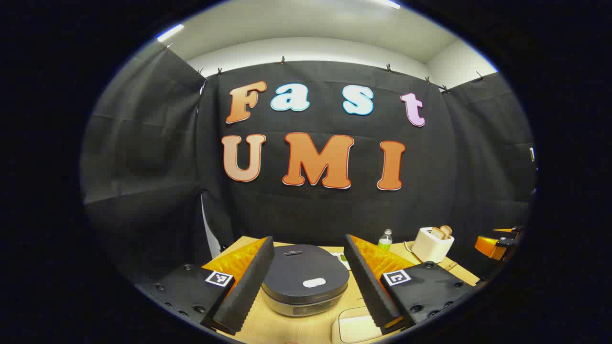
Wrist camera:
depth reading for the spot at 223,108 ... 87.6 cm
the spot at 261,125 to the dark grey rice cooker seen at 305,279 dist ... 86.5 cm
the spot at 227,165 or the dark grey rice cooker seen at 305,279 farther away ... the spot at 227,165
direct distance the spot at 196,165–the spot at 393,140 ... 129.1 cm
